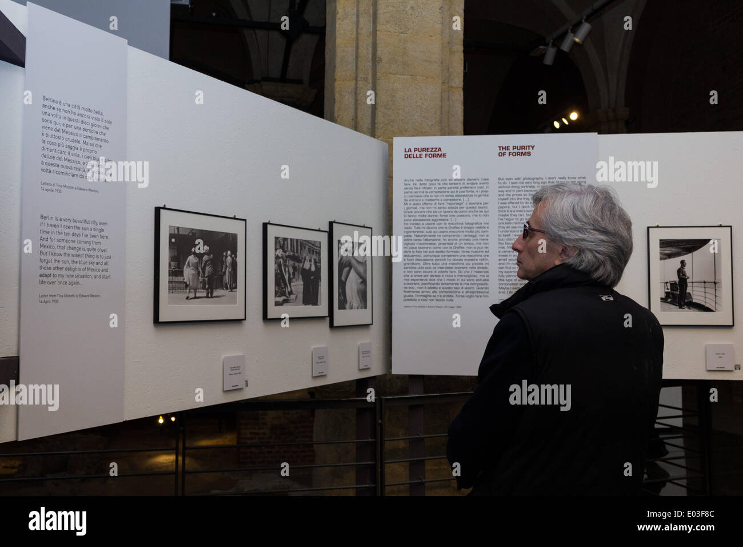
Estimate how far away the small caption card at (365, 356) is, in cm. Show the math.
Endpoints: (364, 342), (364, 370)
Physical span ≈ 22.6 cm
Span in the image = 370 − 342 = 28 px
Focal length ≈ 660 px
Depth = focal length × physical span ÷ span in the image = 660 × 22.6 ÷ 28 = 532.7 cm
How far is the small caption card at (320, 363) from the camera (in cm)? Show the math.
Endpoints: (320, 346), (320, 377)
Physical span ≈ 23.2 cm
Span in the image = 377 − 346 = 31 px
Depth = focal length × physical span ÷ span in the image = 660 × 23.2 ÷ 31 = 493.9 cm
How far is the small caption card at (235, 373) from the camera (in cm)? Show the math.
Endpoints: (233, 354), (234, 390)
Physical span ≈ 22.9 cm
Span in the image = √((234 − 233)² + (390 − 354)²) = 36 px
Depth = focal length × physical span ÷ span in the image = 660 × 22.9 ÷ 36 = 419.8 cm
